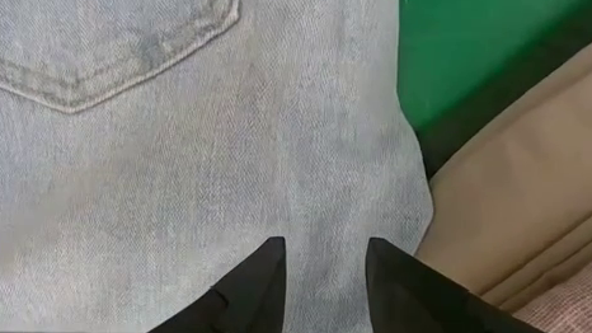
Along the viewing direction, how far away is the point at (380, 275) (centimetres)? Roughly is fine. 10 centimetres from the camera.
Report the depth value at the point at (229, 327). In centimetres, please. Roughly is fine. 6 centimetres.
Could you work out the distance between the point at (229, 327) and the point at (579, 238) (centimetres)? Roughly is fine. It comes to 11 centimetres.
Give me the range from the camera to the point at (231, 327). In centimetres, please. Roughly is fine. I'd say 6 centimetres.
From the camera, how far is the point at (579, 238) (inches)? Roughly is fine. 5 inches, roughly.
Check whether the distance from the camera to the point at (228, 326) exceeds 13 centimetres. no
